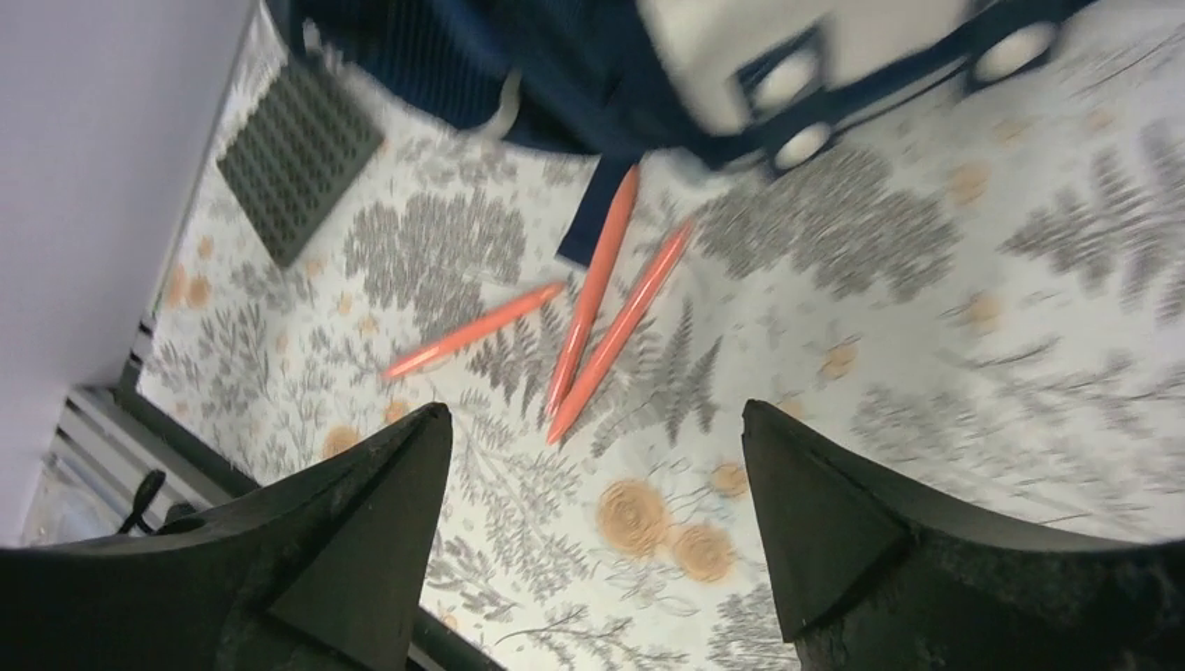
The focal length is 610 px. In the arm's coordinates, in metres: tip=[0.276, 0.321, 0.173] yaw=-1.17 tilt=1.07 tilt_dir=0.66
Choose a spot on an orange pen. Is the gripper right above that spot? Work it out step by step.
Orange pen: at (533, 299)
Spot straight below the gripper: (747, 421)
Error right in the image ~ -0.121 m
Error up in the image ~ 0.072 m
Image right, in the arm's axes = (cos(yaw), sin(yaw)) = (cos(-1.17), sin(-1.17)) = (0.390, -0.921)
Image up, in the arm's axes = (-sin(yaw), cos(yaw)) = (0.921, 0.390)
Move = error right * image right + error up * image up = -0.121 * (0.390, -0.921) + 0.072 * (0.921, 0.390) = (0.019, 0.140) m
New position = tip + move = (0.276, 0.321) + (0.019, 0.140) = (0.295, 0.461) m
Length of the move = sqrt(0.019**2 + 0.140**2) = 0.141 m
Lined up (within 0.02 m)? 0.141 >= 0.02, so no
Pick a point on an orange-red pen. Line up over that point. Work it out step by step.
Orange-red pen: at (607, 250)
Spot straight below the gripper: (747, 421)
Error right in the image ~ -0.072 m
Error up in the image ~ 0.095 m
Image right, in the arm's axes = (cos(yaw), sin(yaw)) = (cos(-1.17), sin(-1.17)) = (0.390, -0.921)
Image up, in the arm's axes = (-sin(yaw), cos(yaw)) = (0.921, 0.390)
Move = error right * image right + error up * image up = -0.072 * (0.390, -0.921) + 0.095 * (0.921, 0.390) = (0.059, 0.103) m
New position = tip + move = (0.276, 0.321) + (0.059, 0.103) = (0.335, 0.424) m
Length of the move = sqrt(0.059**2 + 0.103**2) = 0.119 m
Lined up before moving (within 0.02 m)? 0.119 >= 0.02, so no
